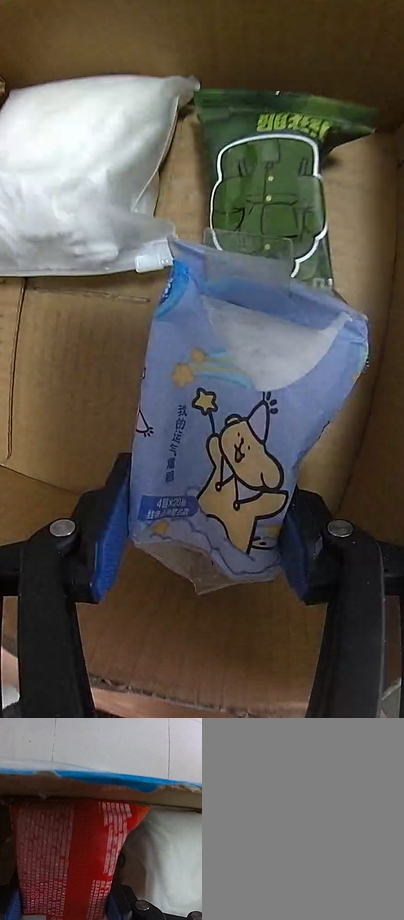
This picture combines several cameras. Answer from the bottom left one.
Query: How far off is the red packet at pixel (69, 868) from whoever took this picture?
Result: about 8.4 centimeters
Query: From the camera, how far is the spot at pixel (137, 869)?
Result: about 12.9 centimeters
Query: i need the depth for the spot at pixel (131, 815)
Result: about 8.5 centimeters
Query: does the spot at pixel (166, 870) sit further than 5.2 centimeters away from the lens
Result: yep
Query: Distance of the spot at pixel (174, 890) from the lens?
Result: about 12.1 centimeters
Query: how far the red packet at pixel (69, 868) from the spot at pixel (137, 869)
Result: about 6.2 centimeters
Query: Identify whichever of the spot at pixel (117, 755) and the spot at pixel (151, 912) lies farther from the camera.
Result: the spot at pixel (117, 755)
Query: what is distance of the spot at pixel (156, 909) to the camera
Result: about 7.3 centimeters
